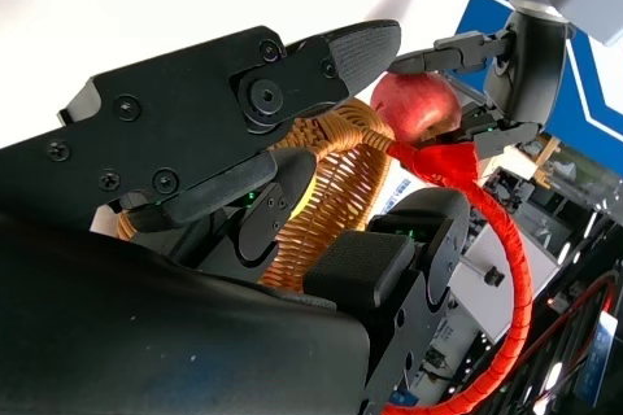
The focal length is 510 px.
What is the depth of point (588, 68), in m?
0.798
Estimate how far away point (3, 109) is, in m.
0.205
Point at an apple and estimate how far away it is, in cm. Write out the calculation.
Pixel: (418, 105)
Opposite edges: (415, 74), (415, 140)
Apparent size = 140 - 74 = 66 px
Physical size ~ 5.2 cm
Distance = focal length * physical size / apparent size = 510 * 5.2 / 66 = 40.2 cm
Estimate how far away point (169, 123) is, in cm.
7.7
